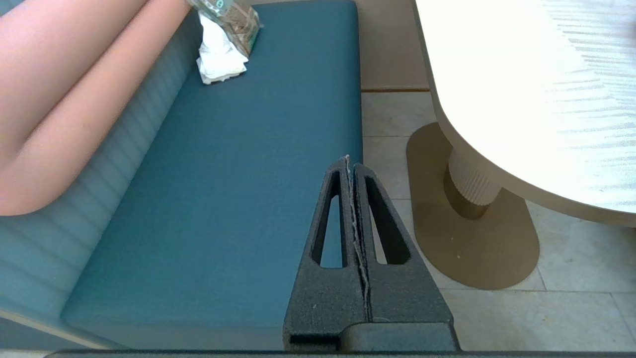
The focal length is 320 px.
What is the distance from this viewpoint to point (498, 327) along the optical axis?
920 mm

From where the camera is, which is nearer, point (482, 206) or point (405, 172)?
point (482, 206)

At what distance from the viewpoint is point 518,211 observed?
3.714ft

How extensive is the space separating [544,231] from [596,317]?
0.28 m

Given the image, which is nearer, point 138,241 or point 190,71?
point 138,241

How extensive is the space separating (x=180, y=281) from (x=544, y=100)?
0.59 metres

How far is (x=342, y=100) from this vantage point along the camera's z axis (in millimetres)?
830

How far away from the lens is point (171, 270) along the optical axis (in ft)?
1.89

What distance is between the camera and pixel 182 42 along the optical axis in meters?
0.93

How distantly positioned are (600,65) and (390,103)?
1.26 metres

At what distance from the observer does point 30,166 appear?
481 mm

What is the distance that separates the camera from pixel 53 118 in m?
0.52

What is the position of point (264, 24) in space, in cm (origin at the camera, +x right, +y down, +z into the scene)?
(-19.3, -55.3, 112.4)

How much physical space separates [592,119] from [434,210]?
85.2 cm

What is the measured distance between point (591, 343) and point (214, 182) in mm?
1067

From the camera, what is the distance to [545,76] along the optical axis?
0.38m

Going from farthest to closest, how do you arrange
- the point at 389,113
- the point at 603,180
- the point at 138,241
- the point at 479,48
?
the point at 389,113 > the point at 138,241 > the point at 479,48 > the point at 603,180

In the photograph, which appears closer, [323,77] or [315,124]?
[315,124]

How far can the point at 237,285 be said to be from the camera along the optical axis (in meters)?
0.55

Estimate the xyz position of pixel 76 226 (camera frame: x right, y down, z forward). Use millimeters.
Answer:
(-448, 79, 596)

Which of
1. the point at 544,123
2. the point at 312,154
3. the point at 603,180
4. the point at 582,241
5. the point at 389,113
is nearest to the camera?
the point at 603,180

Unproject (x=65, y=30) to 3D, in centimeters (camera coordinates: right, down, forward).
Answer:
(-42.7, -25.8, 54.3)

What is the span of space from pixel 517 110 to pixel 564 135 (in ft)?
0.17
